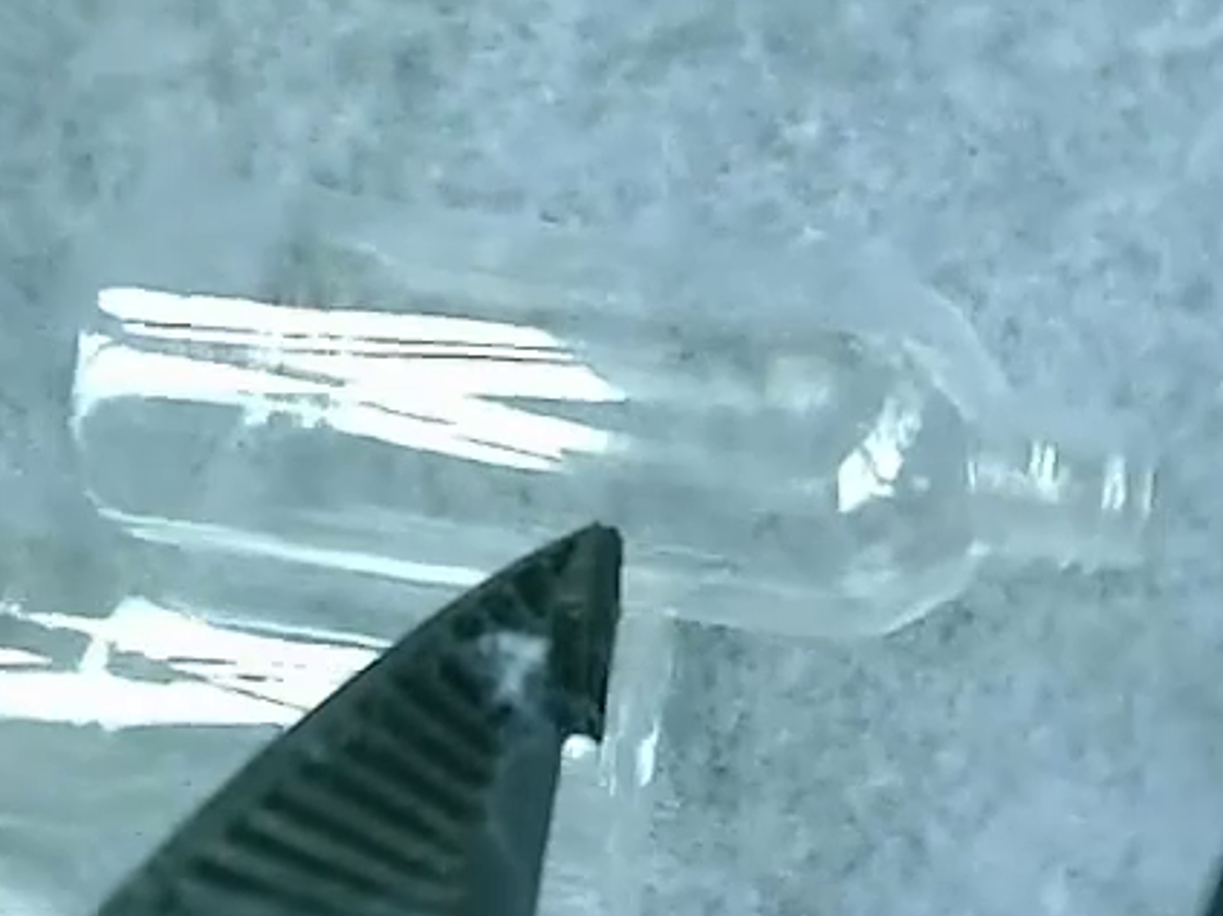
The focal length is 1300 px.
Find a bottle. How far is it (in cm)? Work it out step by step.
Location: (331, 379)
Edges: (77, 365), (1150, 472)
Size in the image = sqrt((1150 - 77)**2 + (472 - 365)**2) = 1078 px
True size ~ 14.1 cm
Distance from the camera = focal length * true size / size in the image = 1300 * 14.1 / 1078 = 17.0 cm
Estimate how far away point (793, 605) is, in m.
0.174
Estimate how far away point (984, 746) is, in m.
0.177
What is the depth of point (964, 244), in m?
0.157
